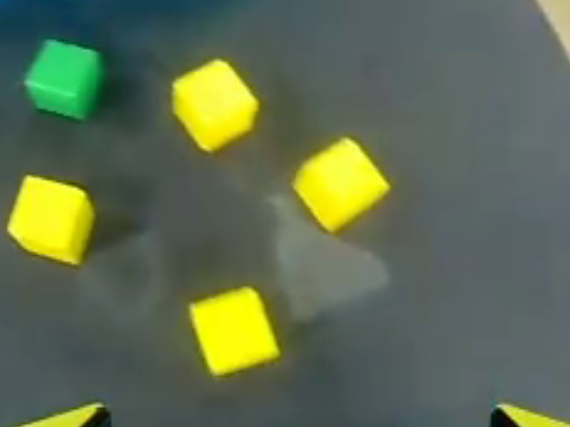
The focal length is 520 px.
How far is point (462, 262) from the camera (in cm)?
28.9
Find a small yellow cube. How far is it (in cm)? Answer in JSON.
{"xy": [235, 334], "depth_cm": 22.0}
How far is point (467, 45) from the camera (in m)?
0.339
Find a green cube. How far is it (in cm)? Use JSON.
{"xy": [65, 75], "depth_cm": 24.1}
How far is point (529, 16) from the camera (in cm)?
36.7
